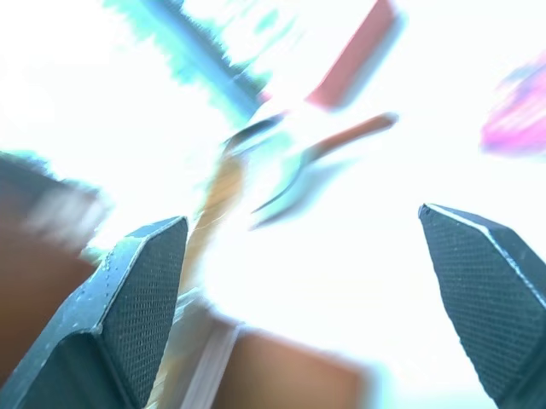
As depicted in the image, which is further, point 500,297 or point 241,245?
point 241,245

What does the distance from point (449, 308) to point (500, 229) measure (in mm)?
28

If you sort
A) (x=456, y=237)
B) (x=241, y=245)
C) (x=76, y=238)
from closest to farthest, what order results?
1. (x=456, y=237)
2. (x=76, y=238)
3. (x=241, y=245)

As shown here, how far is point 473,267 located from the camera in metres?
0.08

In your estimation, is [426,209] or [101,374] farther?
[426,209]

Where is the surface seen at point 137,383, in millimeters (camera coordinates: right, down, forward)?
(-28, 36, 68)

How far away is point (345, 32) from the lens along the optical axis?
50.6 centimetres

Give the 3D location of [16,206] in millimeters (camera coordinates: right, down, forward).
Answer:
(-203, 1, 263)

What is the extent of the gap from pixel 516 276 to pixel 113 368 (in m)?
0.08

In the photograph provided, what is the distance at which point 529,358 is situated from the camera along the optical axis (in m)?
0.06

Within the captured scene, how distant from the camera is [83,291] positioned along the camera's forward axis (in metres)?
0.06

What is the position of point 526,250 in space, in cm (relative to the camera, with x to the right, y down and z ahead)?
(5.1, 0.9, 6.7)

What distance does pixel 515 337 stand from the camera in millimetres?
64

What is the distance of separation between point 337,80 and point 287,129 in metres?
0.10

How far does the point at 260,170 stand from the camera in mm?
495

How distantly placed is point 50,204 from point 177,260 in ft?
0.84

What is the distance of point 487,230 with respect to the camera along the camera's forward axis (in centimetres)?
7.3

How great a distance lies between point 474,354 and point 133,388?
76 mm

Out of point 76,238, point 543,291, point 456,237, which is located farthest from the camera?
point 76,238

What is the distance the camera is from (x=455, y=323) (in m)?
0.09

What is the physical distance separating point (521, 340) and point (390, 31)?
0.57 m

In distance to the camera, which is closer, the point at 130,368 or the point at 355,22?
the point at 130,368

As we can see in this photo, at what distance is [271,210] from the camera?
446mm
